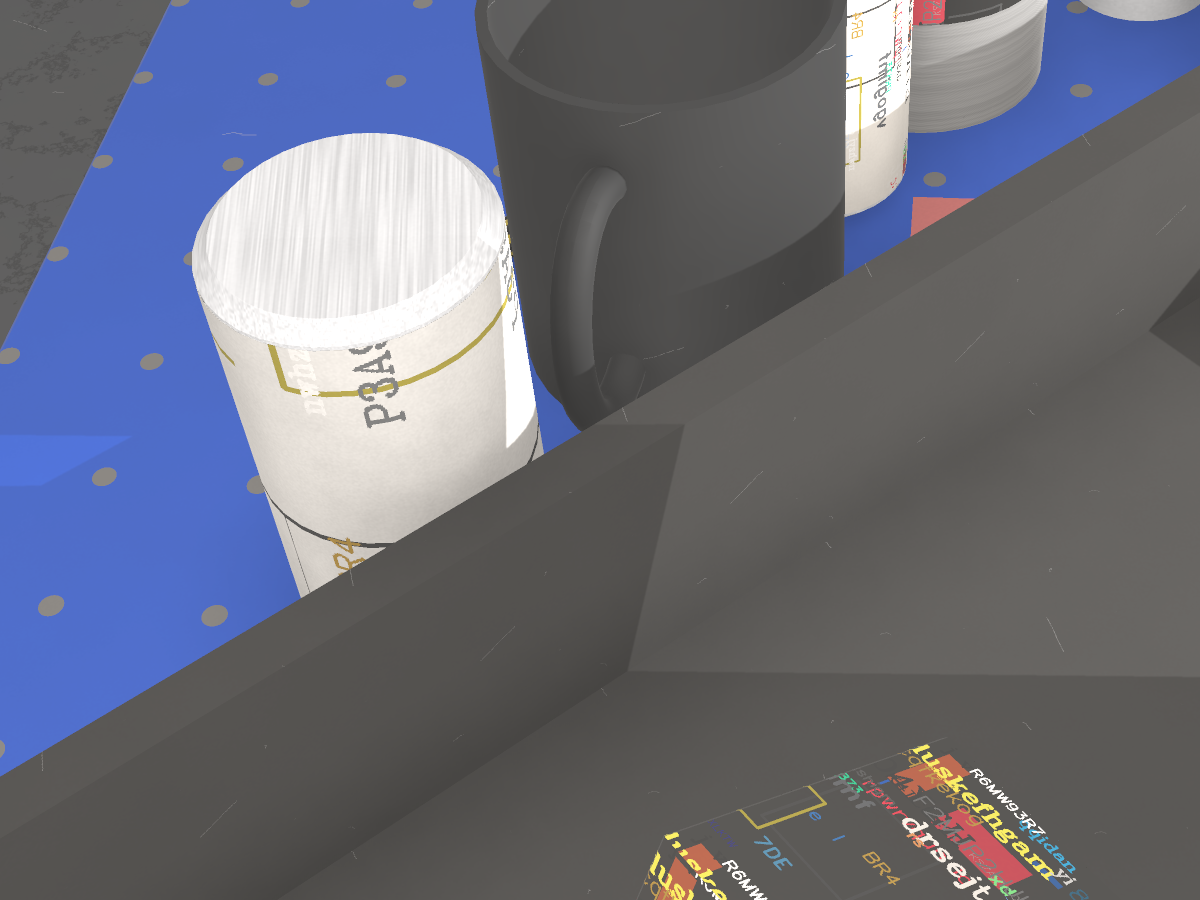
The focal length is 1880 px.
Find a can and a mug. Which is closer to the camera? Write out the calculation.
Can: at (367, 340), depth: about 37.1 cm
Mug: at (663, 177), depth: about 43.8 cm
Compare the depths: 37.1 < 43.8
Answer: can
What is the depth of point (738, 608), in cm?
46.3
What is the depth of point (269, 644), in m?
0.378
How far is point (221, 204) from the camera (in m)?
0.398
